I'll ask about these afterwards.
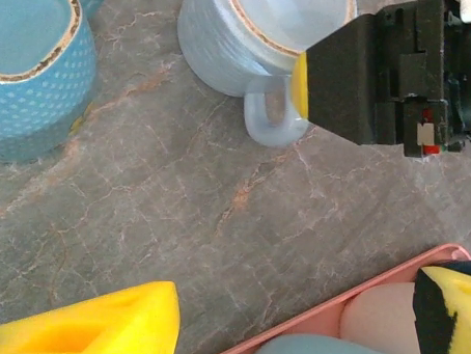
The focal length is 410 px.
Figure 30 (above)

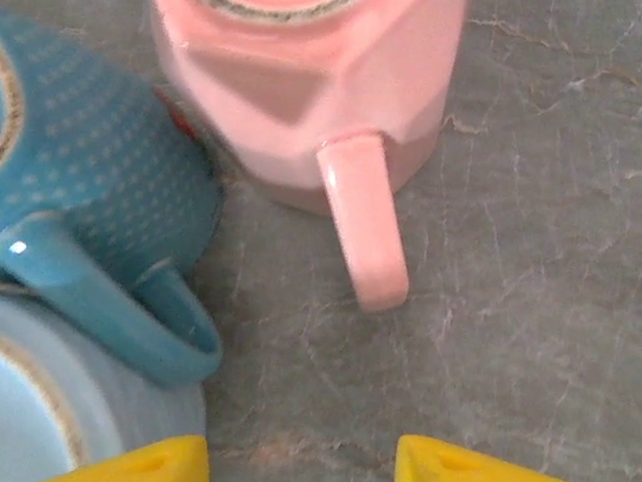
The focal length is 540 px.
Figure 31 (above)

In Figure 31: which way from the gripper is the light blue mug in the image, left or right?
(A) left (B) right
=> A
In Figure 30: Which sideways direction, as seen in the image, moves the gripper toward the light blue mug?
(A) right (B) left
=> B
